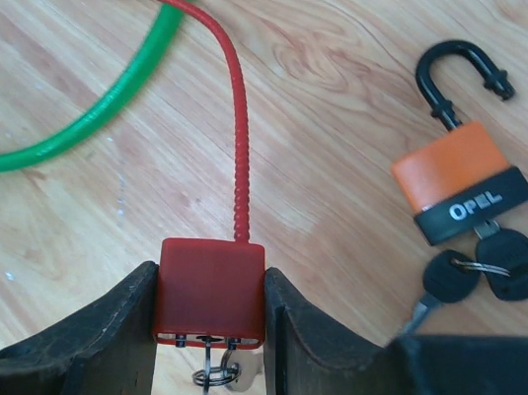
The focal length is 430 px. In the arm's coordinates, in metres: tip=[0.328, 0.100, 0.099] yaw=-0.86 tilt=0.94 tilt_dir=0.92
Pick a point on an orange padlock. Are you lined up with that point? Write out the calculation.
Orange padlock: at (463, 185)
Going straight down, the gripper lands at: (210, 273)
Gap right in the image ≈ 0.095 m
Gap up in the image ≈ 0.035 m
Image right, in the arm's axes = (cos(yaw), sin(yaw)) = (cos(-0.86), sin(-0.86)) = (0.652, -0.758)
Image up, in the arm's axes = (-sin(yaw), cos(yaw)) = (0.758, 0.652)
Move = gap right * image right + gap up * image up = 0.095 * (0.652, -0.758) + 0.035 * (0.758, 0.652) = (0.088, -0.049) m
Goal = tip + move = (0.328, 0.100) + (0.088, -0.049) = (0.416, 0.051) m
Length of the move = sqrt(0.088^2 + (-0.049)^2) = 0.101 m
Lined up (within 0.02 m)? 0.101 >= 0.02, so no
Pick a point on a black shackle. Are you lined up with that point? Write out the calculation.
Black shackle: at (448, 47)
Going straight down, the gripper lands at: (210, 273)
Gap right in the image ≈ 0.093 m
Gap up in the image ≈ 0.102 m
Image right, in the arm's axes = (cos(yaw), sin(yaw)) = (cos(-0.86), sin(-0.86)) = (0.652, -0.758)
Image up, in the arm's axes = (-sin(yaw), cos(yaw)) = (0.758, 0.652)
Move = gap right * image right + gap up * image up = 0.093 * (0.652, -0.758) + 0.102 * (0.758, 0.652) = (0.138, -0.004) m
Goal = tip + move = (0.328, 0.100) + (0.138, -0.004) = (0.466, 0.096) m
Length of the move = sqrt(0.138^2 + (-0.004)^2) = 0.138 m
Lined up (within 0.02 m)? 0.138 >= 0.02, so no
